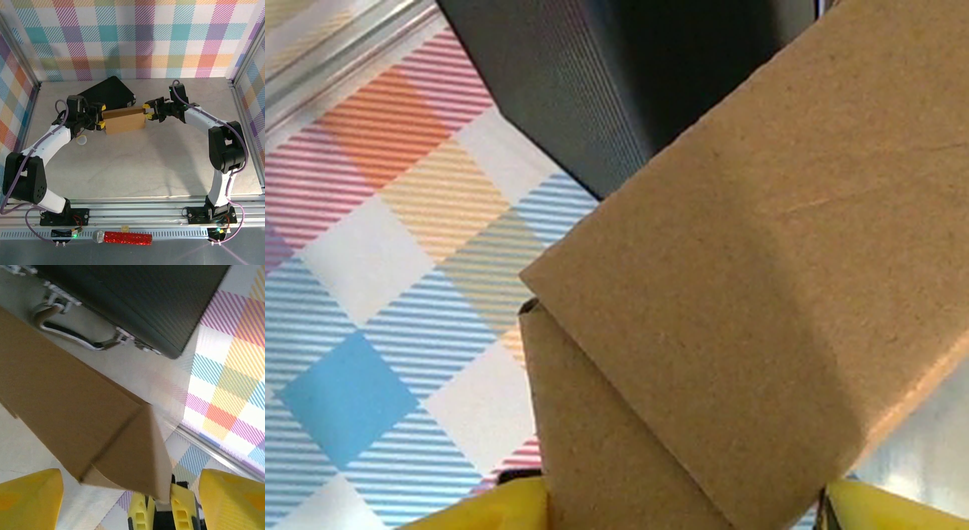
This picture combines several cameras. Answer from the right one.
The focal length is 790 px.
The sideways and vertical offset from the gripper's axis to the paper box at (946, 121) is 3.3 centimetres right and 4.0 centimetres up.
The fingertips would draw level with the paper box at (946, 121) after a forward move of 2.9 centimetres.
